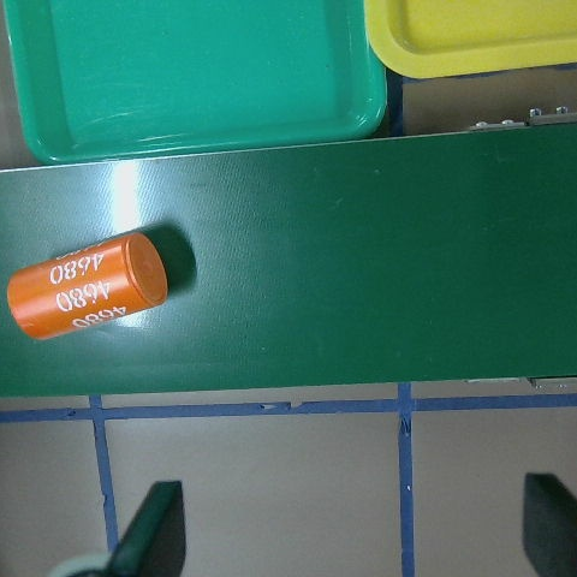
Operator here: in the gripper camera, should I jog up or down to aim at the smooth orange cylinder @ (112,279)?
up
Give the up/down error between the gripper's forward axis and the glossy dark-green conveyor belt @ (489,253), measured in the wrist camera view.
2.3 inches up
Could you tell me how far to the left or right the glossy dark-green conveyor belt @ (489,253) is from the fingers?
3.7 inches to the right
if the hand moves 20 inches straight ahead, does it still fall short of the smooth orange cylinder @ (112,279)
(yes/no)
no
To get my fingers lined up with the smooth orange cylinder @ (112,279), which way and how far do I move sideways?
4.9 inches to the left
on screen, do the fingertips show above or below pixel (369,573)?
above
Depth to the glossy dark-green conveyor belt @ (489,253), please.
13.0 inches
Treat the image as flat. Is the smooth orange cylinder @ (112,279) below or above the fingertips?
above
